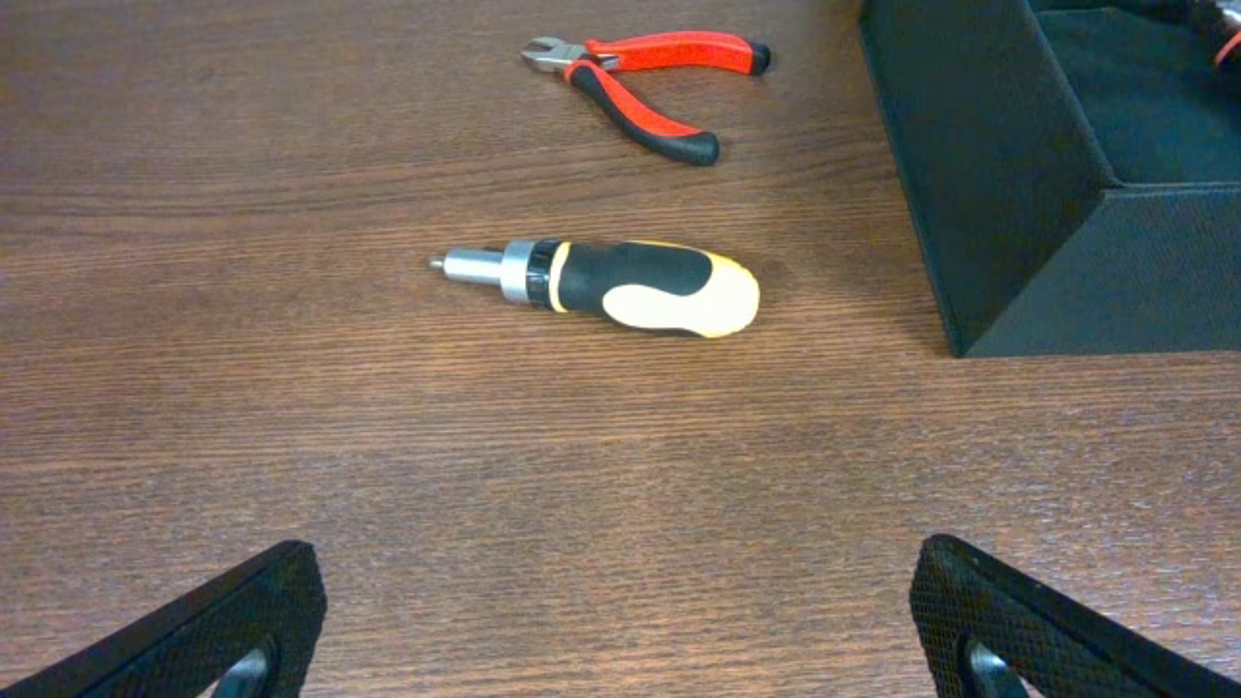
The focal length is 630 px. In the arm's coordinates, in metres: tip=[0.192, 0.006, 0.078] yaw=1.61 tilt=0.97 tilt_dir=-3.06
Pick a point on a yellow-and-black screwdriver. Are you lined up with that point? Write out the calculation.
Yellow-and-black screwdriver: pixel (621, 285)
Spot straight below the gripper: (641, 633)
Gap right in the picture ≈ -0.004 m
Gap up in the picture ≈ 0.098 m
Picture right, in the arm's axes = (cos(yaw), sin(yaw)) = (cos(1.61), sin(1.61)) = (-0.039, 0.999)
Picture up, in the arm's axes = (-sin(yaw), cos(yaw)) = (-0.999, -0.039)
Move = gap right × picture right + gap up × picture up = -0.004 × (-0.039, 0.999) + 0.098 × (-0.999, -0.039) = (-0.098, -0.008) m
Goal = tip + move = (0.192, 0.006) + (-0.098, -0.008) = (0.094, -0.002) m
Distance to move = √((-0.098)² + (-0.008)²) = 0.098 m
Lined up (within 0.02 m)? 0.098 ≥ 0.02, so no
